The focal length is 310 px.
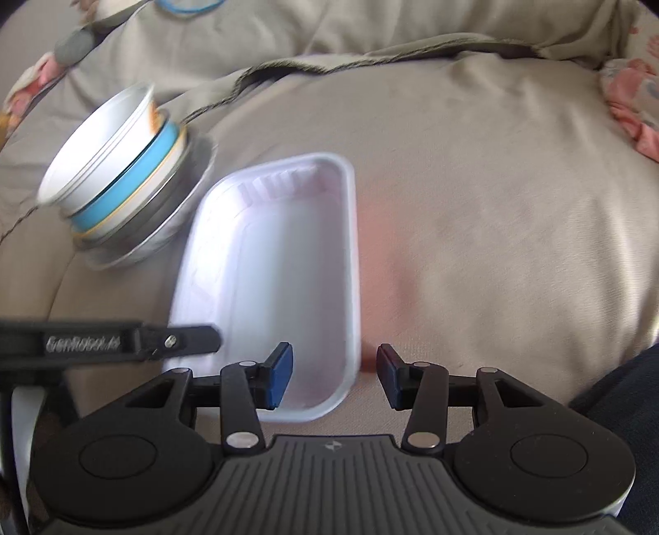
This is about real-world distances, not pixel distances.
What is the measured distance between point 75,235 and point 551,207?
41.2 cm

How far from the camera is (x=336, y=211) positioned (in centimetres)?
18.8

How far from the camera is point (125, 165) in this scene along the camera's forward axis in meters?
0.185

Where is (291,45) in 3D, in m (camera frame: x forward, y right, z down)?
(0.430, -0.078, -0.419)

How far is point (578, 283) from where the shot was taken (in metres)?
0.160

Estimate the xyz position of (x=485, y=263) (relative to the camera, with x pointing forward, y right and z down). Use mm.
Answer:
(184, 98, -10)

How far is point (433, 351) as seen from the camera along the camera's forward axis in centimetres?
16.8

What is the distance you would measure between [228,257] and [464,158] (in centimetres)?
20.3

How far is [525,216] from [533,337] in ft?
0.299

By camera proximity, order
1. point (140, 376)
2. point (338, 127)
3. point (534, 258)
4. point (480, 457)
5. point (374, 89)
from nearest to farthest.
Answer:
point (480, 457) < point (534, 258) < point (140, 376) < point (338, 127) < point (374, 89)

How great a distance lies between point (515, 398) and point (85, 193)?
0.937ft

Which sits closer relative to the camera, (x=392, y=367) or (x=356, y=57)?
(x=392, y=367)

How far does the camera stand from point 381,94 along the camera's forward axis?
318 mm

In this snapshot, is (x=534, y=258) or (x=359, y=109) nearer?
(x=534, y=258)

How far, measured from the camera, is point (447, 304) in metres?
0.179

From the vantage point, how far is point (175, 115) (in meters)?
0.466

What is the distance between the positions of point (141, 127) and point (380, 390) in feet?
0.835

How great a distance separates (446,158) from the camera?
0.235 metres

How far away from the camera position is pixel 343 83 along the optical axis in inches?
14.16

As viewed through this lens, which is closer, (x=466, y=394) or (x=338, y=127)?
(x=466, y=394)

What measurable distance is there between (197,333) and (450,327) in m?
0.147

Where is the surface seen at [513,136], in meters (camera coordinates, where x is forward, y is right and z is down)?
(0.233, 0.170, -0.136)

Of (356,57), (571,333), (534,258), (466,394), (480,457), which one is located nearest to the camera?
(480,457)
